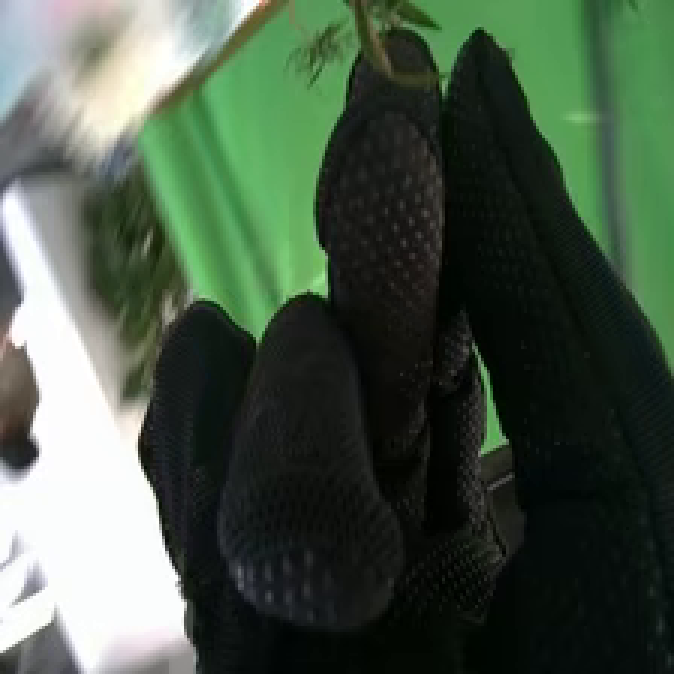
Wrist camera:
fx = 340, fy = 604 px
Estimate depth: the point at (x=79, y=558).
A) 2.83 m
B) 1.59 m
A

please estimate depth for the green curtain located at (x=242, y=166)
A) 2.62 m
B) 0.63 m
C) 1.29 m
C

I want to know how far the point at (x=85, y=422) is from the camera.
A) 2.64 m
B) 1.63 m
A

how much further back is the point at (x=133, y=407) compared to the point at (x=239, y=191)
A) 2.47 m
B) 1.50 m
B

